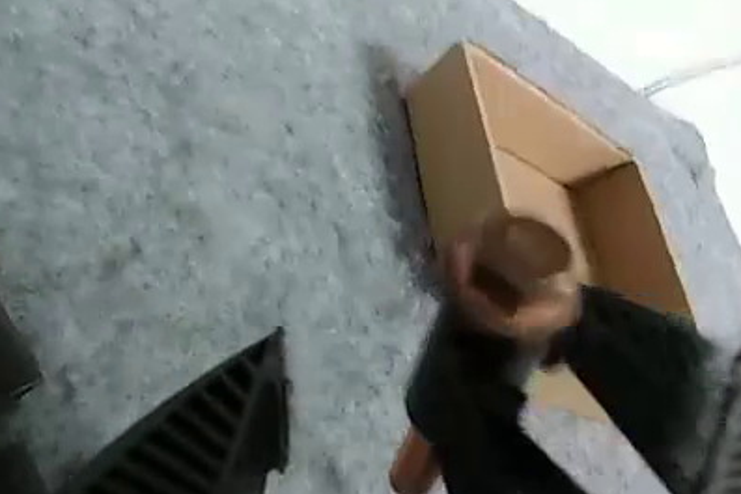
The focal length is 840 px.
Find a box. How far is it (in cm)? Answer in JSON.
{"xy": [575, 176], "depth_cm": 48.5}
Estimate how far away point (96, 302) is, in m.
0.228
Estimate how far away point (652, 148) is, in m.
0.650
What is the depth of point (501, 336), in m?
0.119
